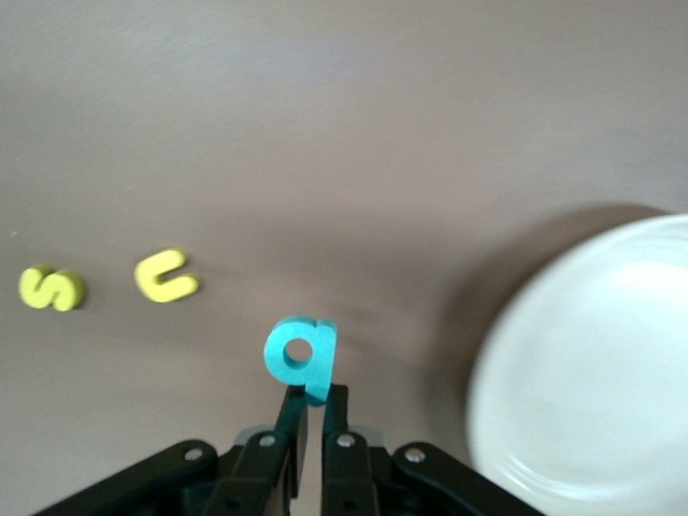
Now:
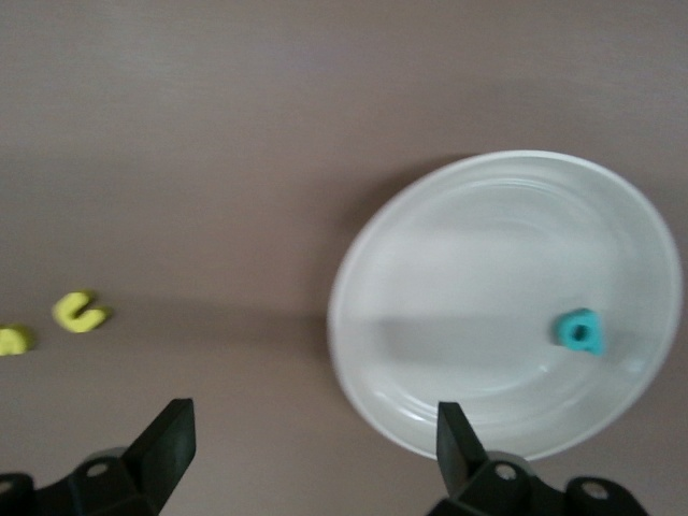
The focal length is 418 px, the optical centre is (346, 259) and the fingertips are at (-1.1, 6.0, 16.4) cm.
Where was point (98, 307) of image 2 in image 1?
[190, 275]
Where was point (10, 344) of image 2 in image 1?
[53, 295]
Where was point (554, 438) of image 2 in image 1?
out of view
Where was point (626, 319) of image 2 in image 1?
out of view
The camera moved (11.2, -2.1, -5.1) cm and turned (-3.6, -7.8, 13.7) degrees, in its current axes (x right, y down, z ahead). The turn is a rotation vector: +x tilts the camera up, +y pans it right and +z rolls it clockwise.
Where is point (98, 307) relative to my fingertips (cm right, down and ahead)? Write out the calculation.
Match in image 1: (190, 275)
Lens distortion: small
Corrected for the turn = (190, 275) rotated by (3.6, 7.8, -13.7) degrees = (257, 277)
Disparity in x = 257 - 98 = 159 px
Pixels from centre = 257 - 346 = -89 px
Depth = (focal length * move right - pixels from centre * move ahead) / disparity = (418 * 11.2 - (-89) * (-5.1)) / 159 = (4681.6 - 453.9) / 159 = 4227.7 / 159 = 26.6 cm
Right of the camera ~ -16.0 cm
Down from the camera ~ 3.1 cm
Offset = (right, down, depth) - fingertips = (-16.0, 3.1, 26.6) - (-1.1, 6.0, 16.4) = (-14.9, -2.9, 10.2) cm
Between the fingers? no
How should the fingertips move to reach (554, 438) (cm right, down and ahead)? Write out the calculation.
Match in image 1: out of view, so can't triangulate
Estimated depth ~ 27.1 cm
Right of the camera = (x - centre x) * depth / focal length = (554 - 346) * 27.1 / 418 = 13.5 cm
Down from the camera = (y - centre y) * depth / focal length = (438 - 259) * 27.1 / 418 = 11.6 cm
Offset = (right, down, depth) - fingertips = (13.5, 11.6, 27.1) - (-1.1, 6.0, 16.4) = (14.6, 5.6, 10.7) cm
Between the fingers? no
